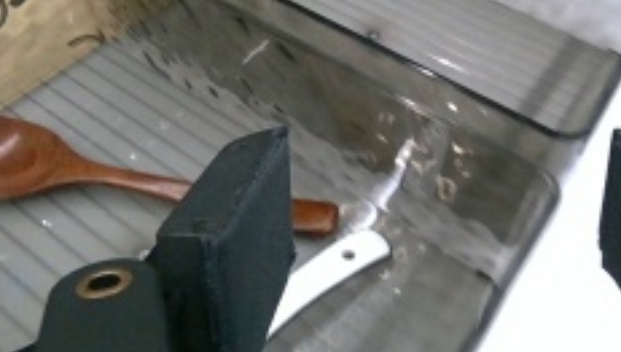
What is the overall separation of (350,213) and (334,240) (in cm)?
1.5

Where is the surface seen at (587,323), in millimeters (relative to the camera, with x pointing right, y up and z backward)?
(111, -60, -224)

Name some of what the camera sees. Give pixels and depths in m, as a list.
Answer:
- brown wooden spoon (17, 159): 0.263 m
- white utensil (334, 264): 0.233 m

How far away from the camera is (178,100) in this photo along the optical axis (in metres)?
0.30

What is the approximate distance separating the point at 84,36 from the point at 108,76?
0.098ft

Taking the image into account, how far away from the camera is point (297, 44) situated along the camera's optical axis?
8.71 inches

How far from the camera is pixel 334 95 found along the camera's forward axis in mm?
228

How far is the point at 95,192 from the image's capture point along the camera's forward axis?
0.27m

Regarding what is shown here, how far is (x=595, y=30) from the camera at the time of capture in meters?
0.31

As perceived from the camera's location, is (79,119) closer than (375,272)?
No

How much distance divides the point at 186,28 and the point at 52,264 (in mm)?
111

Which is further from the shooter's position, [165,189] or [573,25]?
[573,25]

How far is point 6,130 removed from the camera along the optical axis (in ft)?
0.88

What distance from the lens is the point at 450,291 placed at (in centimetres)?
23.3

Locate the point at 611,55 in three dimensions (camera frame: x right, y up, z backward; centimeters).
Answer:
(17.1, 6.8, -30.7)

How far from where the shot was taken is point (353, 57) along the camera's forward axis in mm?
211

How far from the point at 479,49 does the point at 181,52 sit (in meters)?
0.16

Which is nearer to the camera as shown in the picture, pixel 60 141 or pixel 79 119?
pixel 60 141
